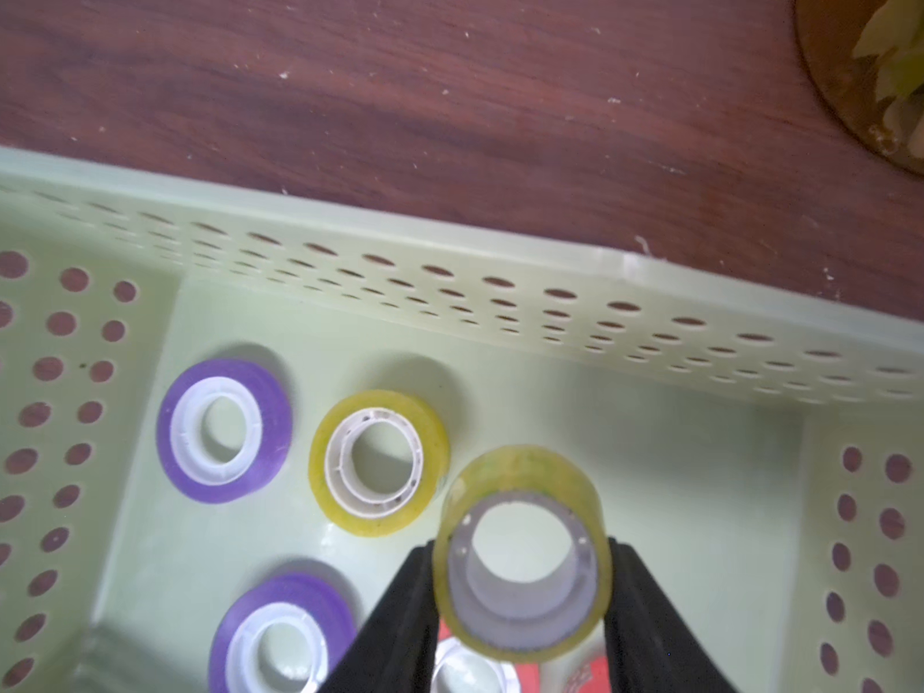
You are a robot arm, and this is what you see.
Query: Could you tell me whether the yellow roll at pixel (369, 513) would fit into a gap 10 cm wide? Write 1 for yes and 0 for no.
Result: 1
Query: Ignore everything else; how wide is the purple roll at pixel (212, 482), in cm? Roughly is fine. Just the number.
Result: 5
